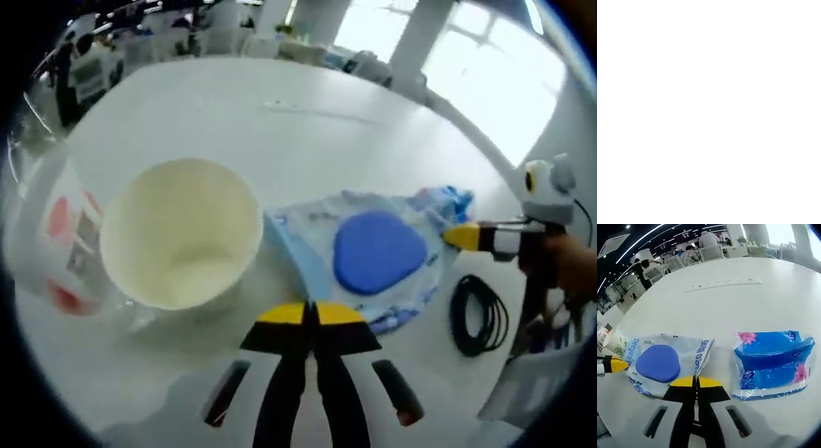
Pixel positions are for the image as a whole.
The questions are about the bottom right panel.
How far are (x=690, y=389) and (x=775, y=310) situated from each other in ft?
0.755

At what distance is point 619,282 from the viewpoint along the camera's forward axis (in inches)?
114.99

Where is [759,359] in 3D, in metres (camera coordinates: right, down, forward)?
(0.063, 0.028, 0.108)

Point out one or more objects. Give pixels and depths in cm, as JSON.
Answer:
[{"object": "round white bench", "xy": [768, 294], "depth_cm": 22.9}]

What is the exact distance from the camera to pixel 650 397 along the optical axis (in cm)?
12.9

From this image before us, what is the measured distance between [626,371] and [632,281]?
218.64 inches

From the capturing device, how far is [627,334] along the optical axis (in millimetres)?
284

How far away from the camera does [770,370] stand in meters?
0.113

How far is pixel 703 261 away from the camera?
151.0 cm

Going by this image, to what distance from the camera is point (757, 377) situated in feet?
0.376

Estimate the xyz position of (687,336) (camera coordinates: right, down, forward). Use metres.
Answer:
(-0.044, 0.000, 0.204)

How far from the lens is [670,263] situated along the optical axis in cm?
195.2

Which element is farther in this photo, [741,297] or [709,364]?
[741,297]

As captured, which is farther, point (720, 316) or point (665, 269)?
point (665, 269)

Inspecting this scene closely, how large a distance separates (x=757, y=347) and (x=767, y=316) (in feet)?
0.285

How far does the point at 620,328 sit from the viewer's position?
348 millimetres

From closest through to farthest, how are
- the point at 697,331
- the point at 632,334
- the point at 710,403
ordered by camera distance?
1. the point at 710,403
2. the point at 697,331
3. the point at 632,334

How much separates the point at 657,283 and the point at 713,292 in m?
0.615
